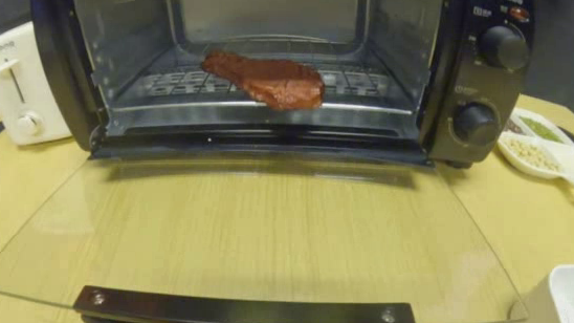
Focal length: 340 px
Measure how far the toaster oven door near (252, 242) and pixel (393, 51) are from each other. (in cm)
24.4
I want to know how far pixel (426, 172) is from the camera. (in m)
0.273
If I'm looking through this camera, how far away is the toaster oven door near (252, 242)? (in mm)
196
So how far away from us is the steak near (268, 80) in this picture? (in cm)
24.9
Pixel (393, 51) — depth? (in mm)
302
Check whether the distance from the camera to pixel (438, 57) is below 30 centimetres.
yep
